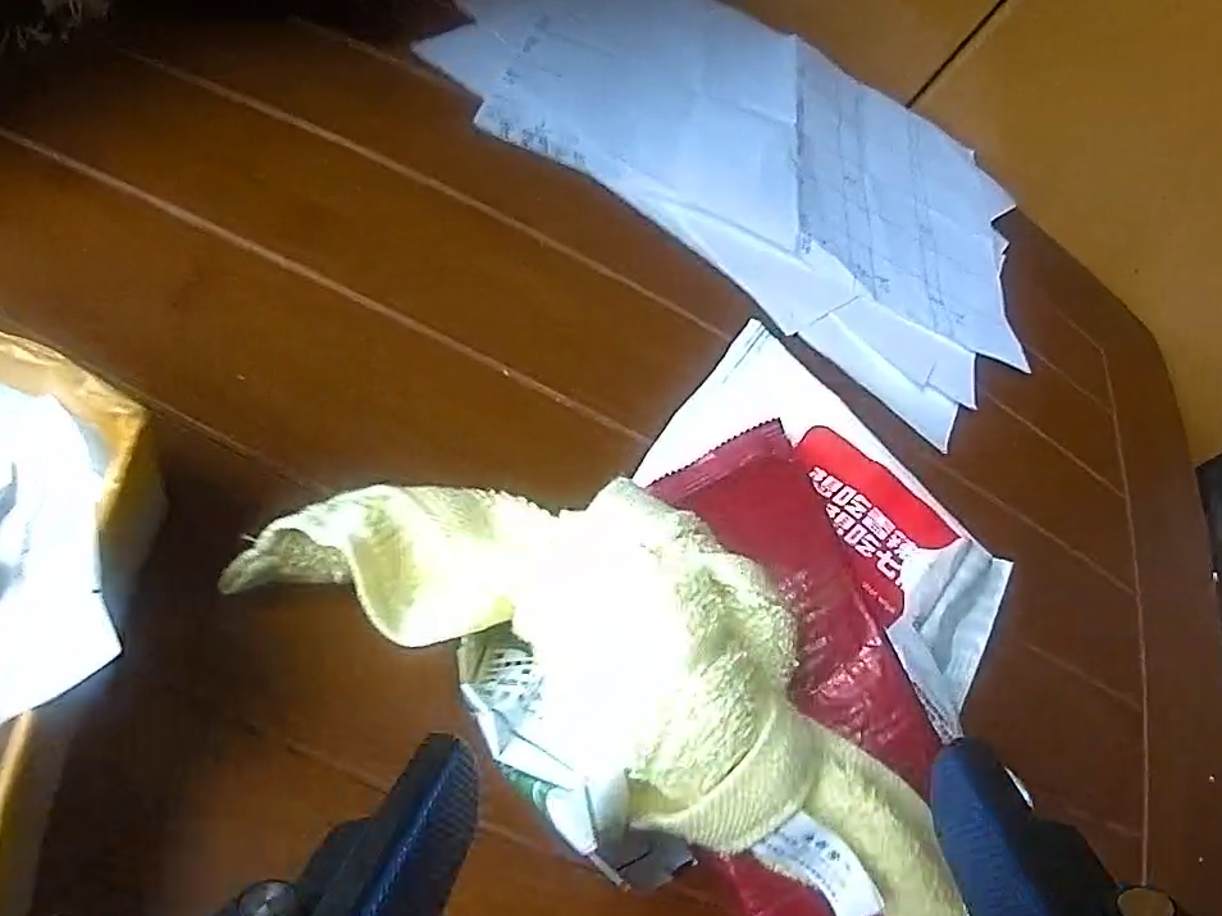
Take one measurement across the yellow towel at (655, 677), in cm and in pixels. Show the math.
Actual size ≈ 5.0 cm
Endpoints: (609, 760), (727, 552)
Size in pixels = √((727 − 609)² + (760 − 552)²) = 239 px
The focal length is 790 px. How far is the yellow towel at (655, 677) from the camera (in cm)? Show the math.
Distance = focal length × actual size / size in pixels = 790 × 5.0 / 239 = 16.5 cm
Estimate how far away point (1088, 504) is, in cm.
37.9
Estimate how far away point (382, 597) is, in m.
0.159
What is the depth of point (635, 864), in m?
0.190
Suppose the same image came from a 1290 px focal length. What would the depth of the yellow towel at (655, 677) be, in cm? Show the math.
Distance = focal length × actual size / size in pixels = 1290 × 5.0 / 239 = 27.0 cm
